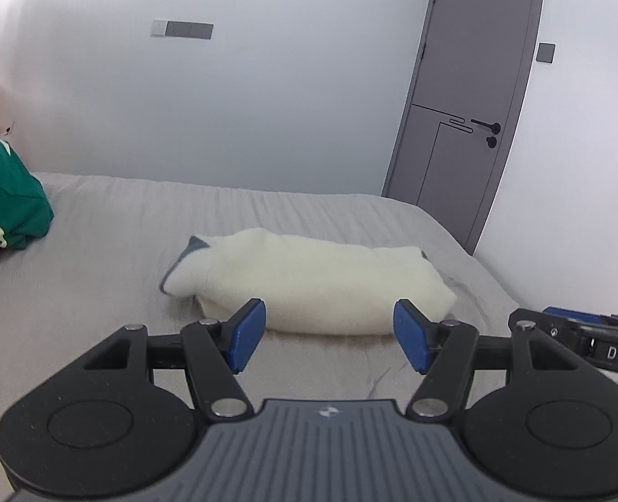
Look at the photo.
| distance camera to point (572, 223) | 92.5 cm. |
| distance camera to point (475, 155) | 144.1 cm. |
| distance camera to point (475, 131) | 143.3 cm. |
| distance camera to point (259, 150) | 190.7 cm. |
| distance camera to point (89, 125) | 159.7 cm. |
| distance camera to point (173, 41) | 150.0 cm. |
